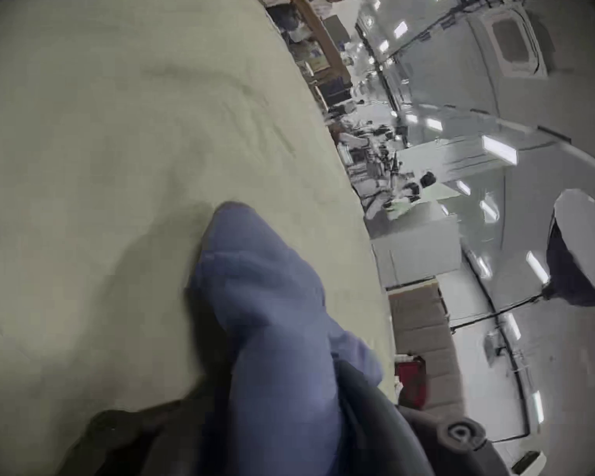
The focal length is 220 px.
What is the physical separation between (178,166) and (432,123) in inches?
327.45

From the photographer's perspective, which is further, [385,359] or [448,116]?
[448,116]

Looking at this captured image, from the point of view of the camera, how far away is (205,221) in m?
0.127

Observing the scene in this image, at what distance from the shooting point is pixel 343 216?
526mm

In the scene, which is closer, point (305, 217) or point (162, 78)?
point (162, 78)

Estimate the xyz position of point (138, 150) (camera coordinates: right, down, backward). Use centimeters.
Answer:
(-8.0, -4.6, -8.8)

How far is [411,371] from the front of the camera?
0.825 metres

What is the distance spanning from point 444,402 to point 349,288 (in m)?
0.961

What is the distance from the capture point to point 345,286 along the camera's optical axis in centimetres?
36.2

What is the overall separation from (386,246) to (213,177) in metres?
3.484

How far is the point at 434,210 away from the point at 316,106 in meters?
3.270

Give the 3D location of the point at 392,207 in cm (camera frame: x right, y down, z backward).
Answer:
(153.3, -50.4, -333.8)

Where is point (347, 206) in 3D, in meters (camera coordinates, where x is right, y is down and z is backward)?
(0.155, -0.099, -0.672)

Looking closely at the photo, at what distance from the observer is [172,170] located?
0.109m

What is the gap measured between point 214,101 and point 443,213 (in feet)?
12.271

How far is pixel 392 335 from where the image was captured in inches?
39.70

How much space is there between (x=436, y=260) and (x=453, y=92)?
600.4 centimetres

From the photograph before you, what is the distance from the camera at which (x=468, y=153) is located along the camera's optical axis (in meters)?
4.524

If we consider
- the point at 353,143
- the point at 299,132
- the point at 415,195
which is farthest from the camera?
the point at 353,143

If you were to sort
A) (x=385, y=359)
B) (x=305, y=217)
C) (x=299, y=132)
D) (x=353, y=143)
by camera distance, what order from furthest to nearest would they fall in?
(x=353, y=143), (x=385, y=359), (x=299, y=132), (x=305, y=217)

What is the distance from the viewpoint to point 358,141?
3427mm

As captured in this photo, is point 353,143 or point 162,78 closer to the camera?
point 162,78

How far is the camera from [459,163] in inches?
186.75
